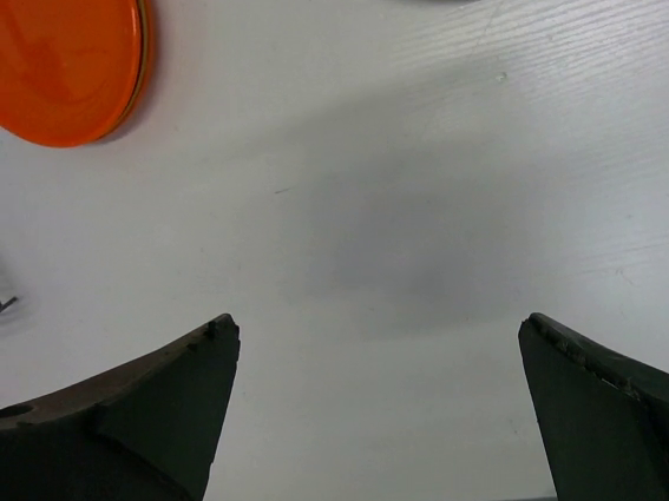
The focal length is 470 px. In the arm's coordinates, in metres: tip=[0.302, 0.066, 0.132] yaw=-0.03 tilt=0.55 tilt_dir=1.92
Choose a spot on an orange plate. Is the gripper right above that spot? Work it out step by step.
Orange plate: at (69, 17)
Spot straight below the gripper: (432, 213)
Offset right in the picture ≈ -0.221 m
Offset up in the picture ≈ 0.115 m
Picture right, in the arm's axes = (cos(yaw), sin(yaw)) = (cos(-0.03), sin(-0.03)) = (1.000, -0.030)
Picture up, in the arm's axes = (-sin(yaw), cos(yaw)) = (0.030, 1.000)
Move = offset right × picture right + offset up × picture up = -0.221 × (1.000, -0.030) + 0.115 × (0.030, 1.000) = (-0.218, 0.122) m
Goal = tip + move = (0.302, 0.066) + (-0.218, 0.122) = (0.084, 0.188) m
Distance to move = √((-0.218)² + 0.122²) = 0.250 m
Lined up (within 0.02 m)? 0.250 ≥ 0.02, so no
